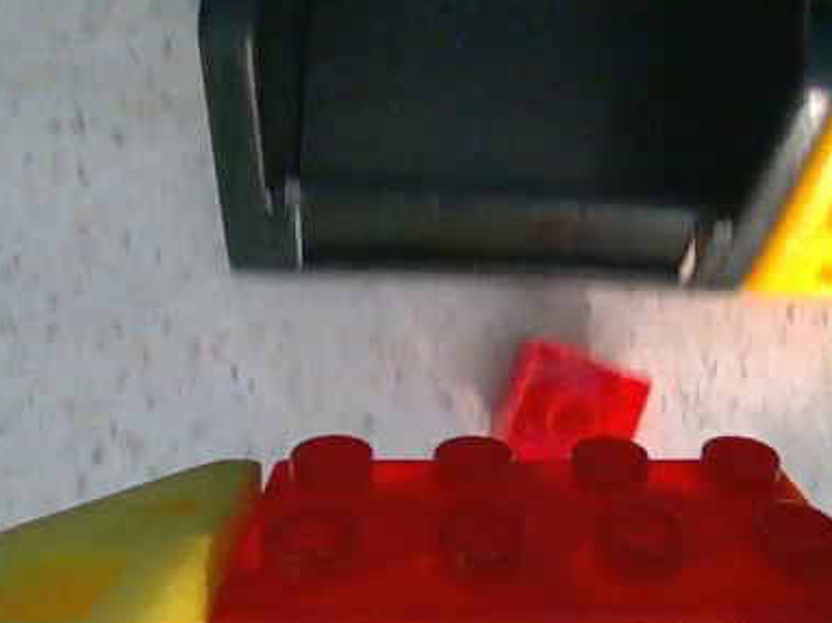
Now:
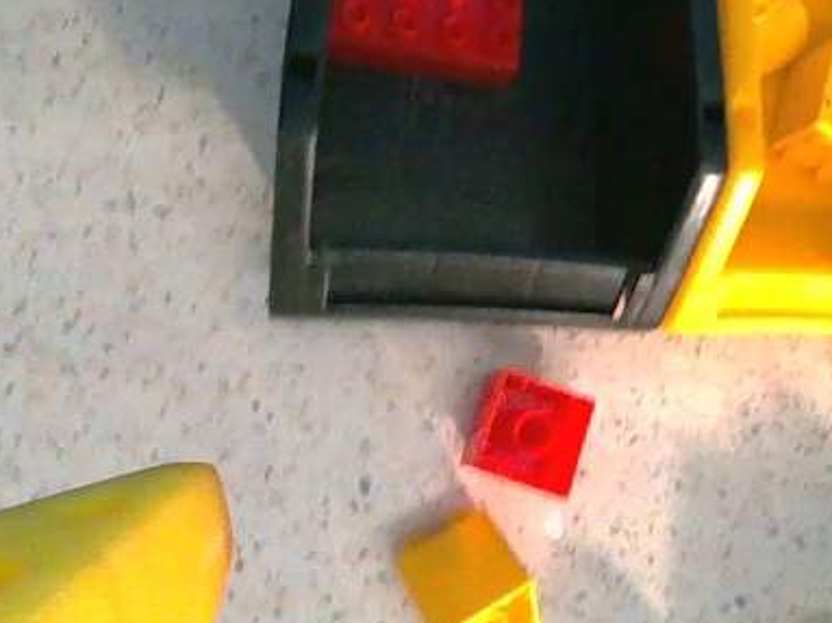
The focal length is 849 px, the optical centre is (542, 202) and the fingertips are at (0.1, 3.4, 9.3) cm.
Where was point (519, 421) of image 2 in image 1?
[555, 400]
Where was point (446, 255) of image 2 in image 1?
[457, 195]
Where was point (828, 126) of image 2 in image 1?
out of view
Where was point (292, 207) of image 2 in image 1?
[234, 132]
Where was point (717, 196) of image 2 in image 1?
[827, 121]
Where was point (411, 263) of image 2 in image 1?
[410, 206]
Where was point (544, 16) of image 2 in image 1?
out of view
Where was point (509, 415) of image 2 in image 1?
[543, 392]
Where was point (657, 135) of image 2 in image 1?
[745, 39]
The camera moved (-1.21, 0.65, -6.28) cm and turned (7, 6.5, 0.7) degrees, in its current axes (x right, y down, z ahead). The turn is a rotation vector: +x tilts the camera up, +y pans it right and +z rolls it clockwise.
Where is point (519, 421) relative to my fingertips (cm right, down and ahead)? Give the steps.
Same point in image 1: (555, 400)
Lens distortion: small
Without the rotation = (555, 400) rotated by (-7, -6.5, -0.7) degrees = (460, 515)
Shift in y = 515 - 421 = 94 px
Pixels from centre = 515 - 202 = 313 px
Depth = (focal length * move down - pixels from centre * move ahead) / shift = (849 * 0.65 - 313 * (-6.28)) / 94 = (551.85 - (-1965.64)) / 94 = 2517.49 / 94 = 26.8 cm
Right of the camera = (x - centre x) * depth / focal length = (519 - 542) * 26.8 / 849 = -0.7 cm
Down from the camera = (y - centre y) * depth / focal length = (421 - 202) * 26.8 / 849 = 6.9 cm
Offset = (right, down, depth) - fingertips = (-0.7, 6.9, 26.8) - (0.1, 3.4, 9.3) = (-0.8, 3.5, 17.5) cm
Between the fingers? no
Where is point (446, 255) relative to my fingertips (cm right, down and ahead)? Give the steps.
Same point in image 1: (457, 195)
Lens distortion: small
Without the rotation = (457, 195) rotated by (-7, -6.5, -0.7) degrees = (358, 302)
Shift in x = 358 - 446 = -88 px
Pixels from centre = 358 - 542 = -184 px
Depth = (focal length * move right - pixels from centre * move ahead) / shift = (849 * (-1.21) - (-184) * (-6.28)) / (-88) = (-1027.29 - 1155.52) / (-88) = -2182.81 / (-88) = 24.8 cm
Right of the camera = (x - centre x) * depth / focal length = (446 - 542) * 24.8 / 849 = -2.8 cm
Down from the camera = (y - centre y) * depth / focal length = (255 - 202) * 24.8 / 849 = 1.5 cm
Offset = (right, down, depth) - fingertips = (-2.8, 1.5, 24.8) - (0.1, 3.4, 9.3) = (-2.9, -1.9, 15.5) cm
Between the fingers? no
